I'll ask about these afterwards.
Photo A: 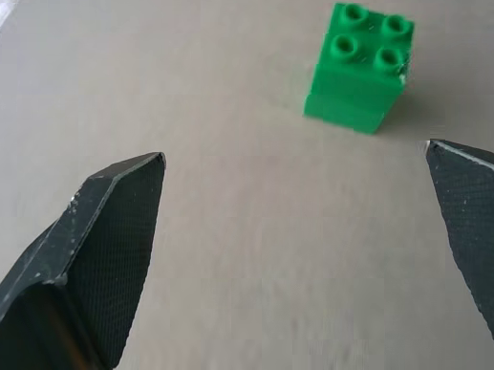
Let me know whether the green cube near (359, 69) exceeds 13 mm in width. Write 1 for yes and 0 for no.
1
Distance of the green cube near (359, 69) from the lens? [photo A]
132 mm
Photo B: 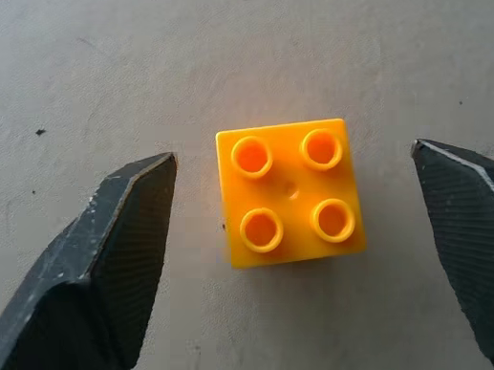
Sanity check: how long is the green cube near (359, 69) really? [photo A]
46 mm
